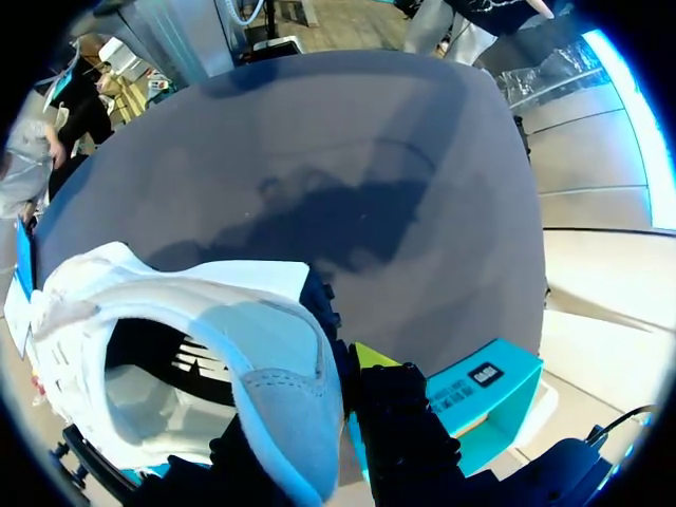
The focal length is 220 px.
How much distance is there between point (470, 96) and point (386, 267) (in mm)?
430

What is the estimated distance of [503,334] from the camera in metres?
0.384

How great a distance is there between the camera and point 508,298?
1.233 feet

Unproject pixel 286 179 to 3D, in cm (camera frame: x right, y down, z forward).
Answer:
(-6.9, -11.0, 29.1)

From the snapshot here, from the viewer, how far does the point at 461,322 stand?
0.356 metres

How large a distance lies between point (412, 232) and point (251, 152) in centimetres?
26.7

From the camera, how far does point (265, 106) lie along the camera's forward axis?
27.3 centimetres

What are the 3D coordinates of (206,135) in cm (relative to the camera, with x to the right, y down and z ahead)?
(-20.0, -18.9, 26.3)

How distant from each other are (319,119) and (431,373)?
479 millimetres

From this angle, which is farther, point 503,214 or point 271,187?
point 503,214

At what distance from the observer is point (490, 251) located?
13.97 inches

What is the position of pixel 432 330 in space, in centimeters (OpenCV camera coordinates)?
(16.6, 12.4, 34.7)

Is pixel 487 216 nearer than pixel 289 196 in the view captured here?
No

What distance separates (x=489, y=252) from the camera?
1.164 ft

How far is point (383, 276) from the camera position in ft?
1.062

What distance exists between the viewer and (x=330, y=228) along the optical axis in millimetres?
306

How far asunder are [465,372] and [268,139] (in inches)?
20.33

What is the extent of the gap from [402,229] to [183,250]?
331 mm

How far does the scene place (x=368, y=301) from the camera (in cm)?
32.4

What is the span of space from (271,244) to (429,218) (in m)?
0.241

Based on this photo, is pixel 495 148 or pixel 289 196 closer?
pixel 289 196
